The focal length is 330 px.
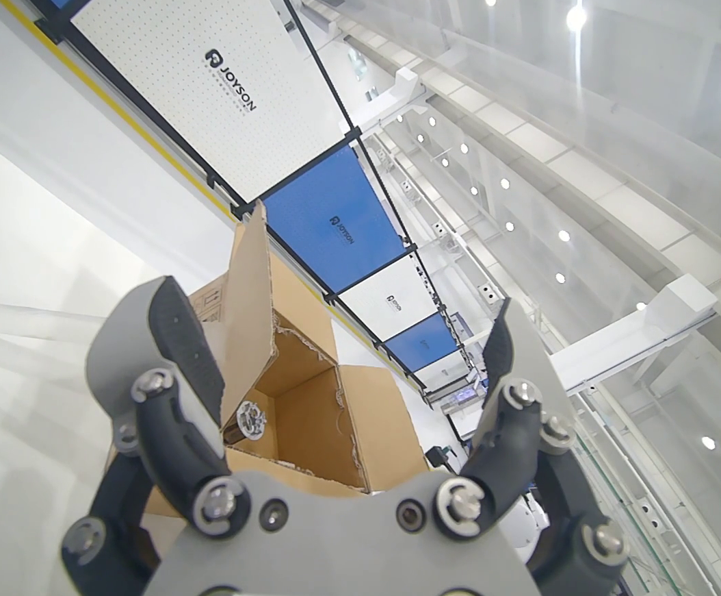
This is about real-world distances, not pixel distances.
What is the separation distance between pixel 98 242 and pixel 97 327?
5.71 inches

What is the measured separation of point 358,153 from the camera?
2.645 m

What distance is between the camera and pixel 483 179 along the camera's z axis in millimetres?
7025

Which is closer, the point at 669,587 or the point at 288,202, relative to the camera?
the point at 288,202

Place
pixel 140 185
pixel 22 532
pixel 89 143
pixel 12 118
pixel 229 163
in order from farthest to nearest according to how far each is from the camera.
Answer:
pixel 229 163
pixel 140 185
pixel 89 143
pixel 12 118
pixel 22 532

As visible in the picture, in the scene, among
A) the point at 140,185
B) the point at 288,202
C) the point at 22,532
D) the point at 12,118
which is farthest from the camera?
the point at 288,202

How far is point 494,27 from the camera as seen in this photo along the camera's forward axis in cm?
521.7

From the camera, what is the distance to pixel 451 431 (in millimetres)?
6029

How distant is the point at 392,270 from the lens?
12.539ft

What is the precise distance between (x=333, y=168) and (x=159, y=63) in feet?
4.432

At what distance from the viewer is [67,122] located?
4.409ft

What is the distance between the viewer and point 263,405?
0.620 m

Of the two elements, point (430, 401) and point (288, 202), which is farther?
point (430, 401)

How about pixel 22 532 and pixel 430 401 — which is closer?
pixel 22 532

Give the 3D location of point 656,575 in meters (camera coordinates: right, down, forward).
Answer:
(5.026, 4.721, 5.245)

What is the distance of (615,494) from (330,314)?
21.344 ft

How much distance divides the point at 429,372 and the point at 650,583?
5.225 metres

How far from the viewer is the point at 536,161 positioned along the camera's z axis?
5625mm

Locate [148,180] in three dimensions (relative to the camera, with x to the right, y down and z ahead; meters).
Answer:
(-1.199, -0.663, 1.720)

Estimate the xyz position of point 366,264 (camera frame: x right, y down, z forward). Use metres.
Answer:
(0.074, -0.374, 3.593)

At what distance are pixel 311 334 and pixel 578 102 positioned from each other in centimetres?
626.4

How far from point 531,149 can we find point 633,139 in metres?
1.506

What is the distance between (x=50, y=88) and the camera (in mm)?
1330
